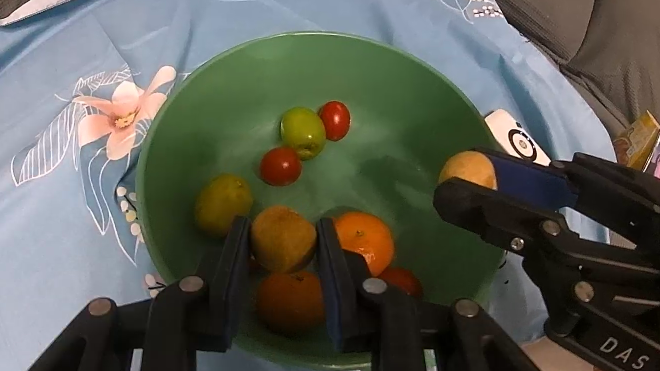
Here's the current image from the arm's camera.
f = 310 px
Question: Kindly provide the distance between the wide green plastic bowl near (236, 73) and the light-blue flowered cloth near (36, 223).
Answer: Roughly 21.0 cm.

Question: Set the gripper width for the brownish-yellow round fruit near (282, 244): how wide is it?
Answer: Looks like 2.3 cm.

